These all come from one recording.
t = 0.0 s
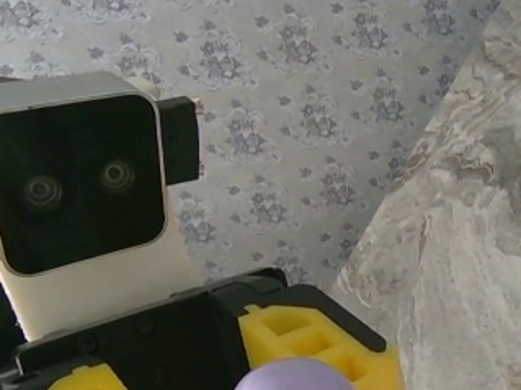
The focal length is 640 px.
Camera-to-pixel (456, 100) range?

around 0.681 metres

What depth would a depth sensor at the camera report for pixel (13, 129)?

around 0.147 metres

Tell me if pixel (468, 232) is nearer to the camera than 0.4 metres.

nope

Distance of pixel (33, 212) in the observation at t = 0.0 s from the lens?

around 0.156 metres

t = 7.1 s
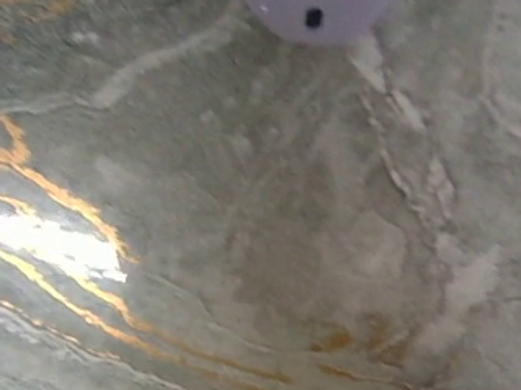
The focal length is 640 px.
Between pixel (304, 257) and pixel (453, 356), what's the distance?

around 0.025 metres

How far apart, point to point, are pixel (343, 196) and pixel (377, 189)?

around 0.004 metres

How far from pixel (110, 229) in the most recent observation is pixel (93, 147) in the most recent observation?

around 0.010 metres

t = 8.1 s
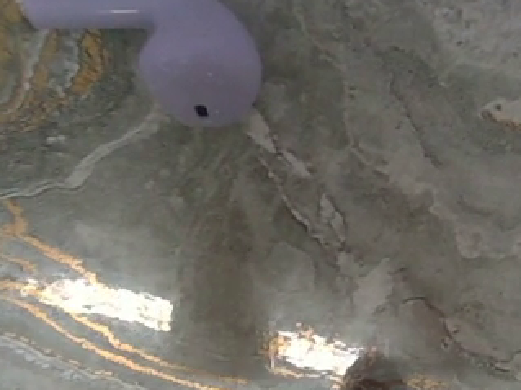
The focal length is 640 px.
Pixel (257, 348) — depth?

around 0.107 metres

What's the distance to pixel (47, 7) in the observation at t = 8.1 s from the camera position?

around 0.088 metres

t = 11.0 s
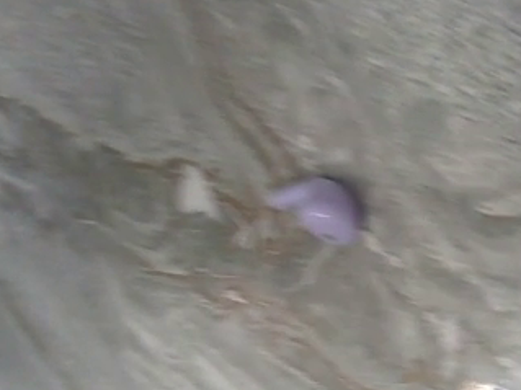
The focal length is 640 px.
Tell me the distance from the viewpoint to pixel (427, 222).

around 0.151 metres

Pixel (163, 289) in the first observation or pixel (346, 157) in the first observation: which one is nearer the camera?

pixel (163, 289) in the first observation

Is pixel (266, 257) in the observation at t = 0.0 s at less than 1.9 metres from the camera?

yep

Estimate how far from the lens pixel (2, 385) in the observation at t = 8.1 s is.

around 0.113 metres

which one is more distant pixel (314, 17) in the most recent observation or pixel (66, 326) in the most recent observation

pixel (66, 326) in the most recent observation

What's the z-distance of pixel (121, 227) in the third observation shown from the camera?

around 0.102 metres

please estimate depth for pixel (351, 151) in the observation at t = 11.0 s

around 0.167 metres

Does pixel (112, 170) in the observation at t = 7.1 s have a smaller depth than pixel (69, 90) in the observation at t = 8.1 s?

yep

